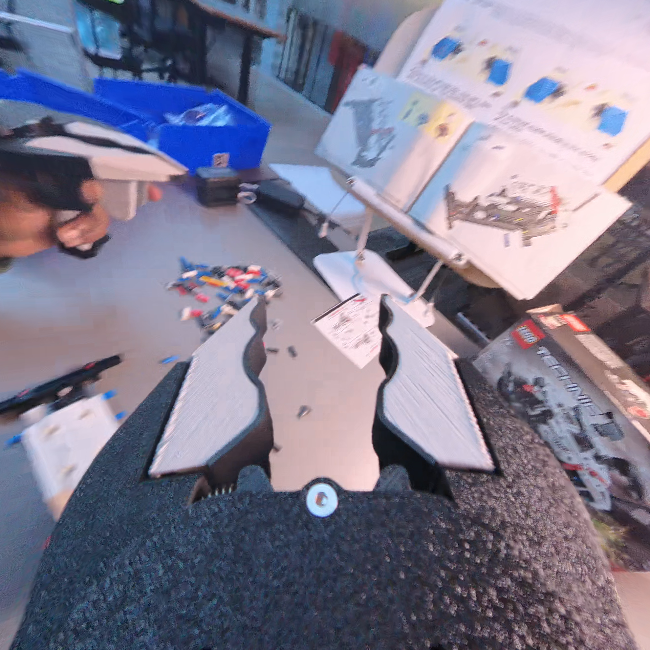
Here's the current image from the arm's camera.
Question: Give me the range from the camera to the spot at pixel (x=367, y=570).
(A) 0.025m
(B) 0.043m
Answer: B

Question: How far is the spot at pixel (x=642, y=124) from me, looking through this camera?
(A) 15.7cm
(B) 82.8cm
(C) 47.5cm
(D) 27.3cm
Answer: D

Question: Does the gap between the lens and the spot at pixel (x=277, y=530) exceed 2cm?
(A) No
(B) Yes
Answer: B

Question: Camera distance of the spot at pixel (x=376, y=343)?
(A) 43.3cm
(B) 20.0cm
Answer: A

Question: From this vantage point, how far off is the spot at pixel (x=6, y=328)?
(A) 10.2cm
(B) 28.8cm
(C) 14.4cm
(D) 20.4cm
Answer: B

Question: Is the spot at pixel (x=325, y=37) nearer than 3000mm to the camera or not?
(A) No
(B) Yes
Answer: A

